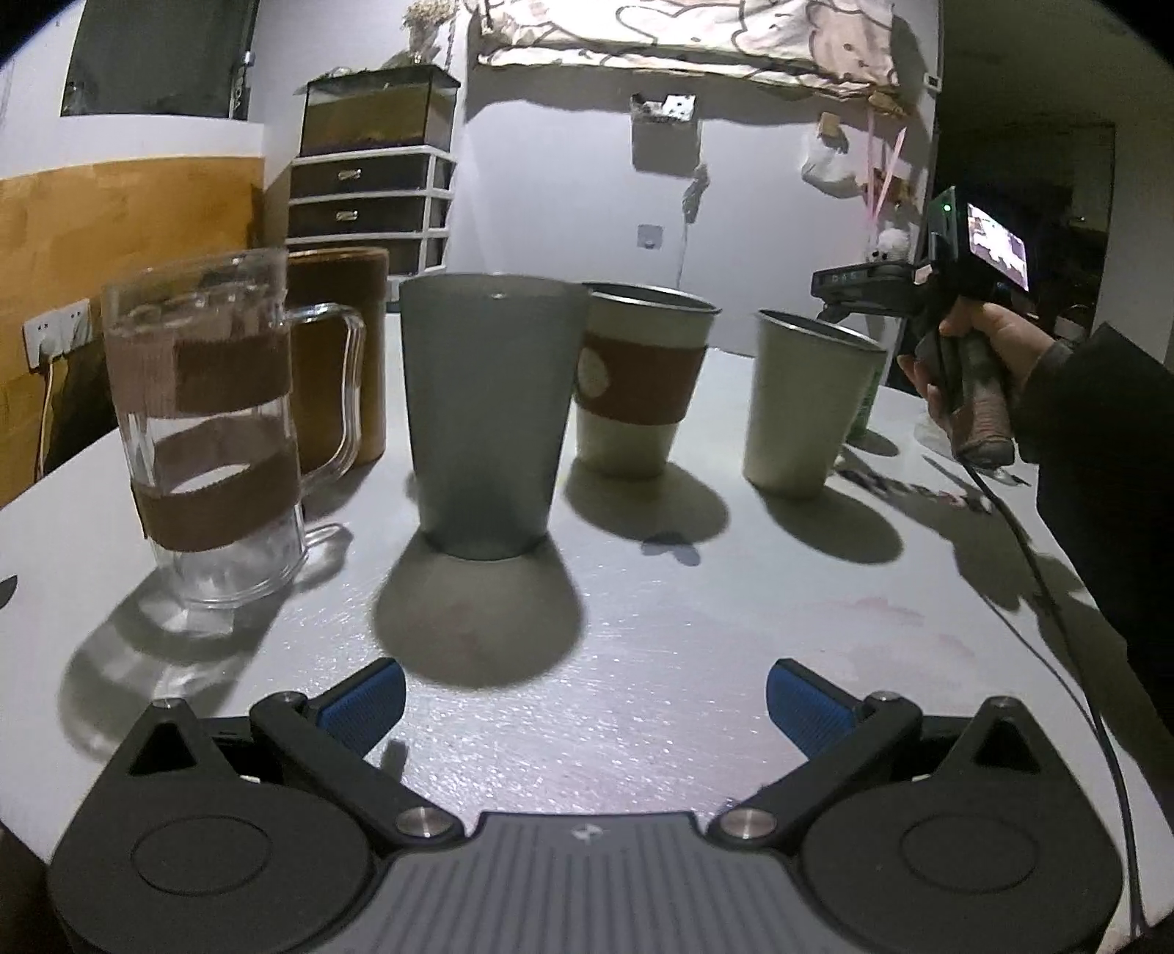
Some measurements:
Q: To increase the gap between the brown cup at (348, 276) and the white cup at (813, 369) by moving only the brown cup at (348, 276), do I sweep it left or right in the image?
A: left
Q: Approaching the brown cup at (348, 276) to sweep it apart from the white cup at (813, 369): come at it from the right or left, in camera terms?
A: right
